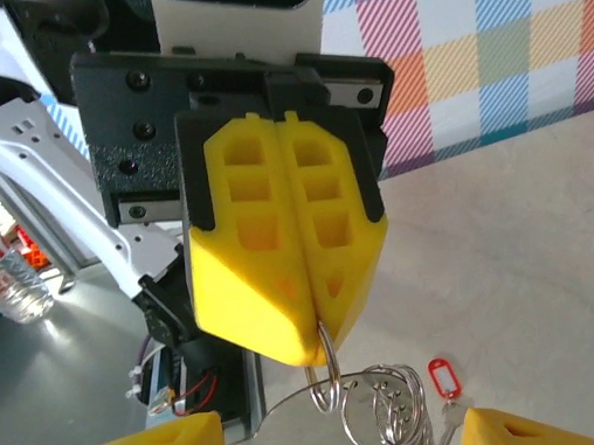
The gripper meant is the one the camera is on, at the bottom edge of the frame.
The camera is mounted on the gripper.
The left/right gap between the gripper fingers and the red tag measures 10.8 centimetres to the right.
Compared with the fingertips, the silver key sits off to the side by 10.9 centimetres to the right.
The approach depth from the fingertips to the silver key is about 25.4 centimetres.
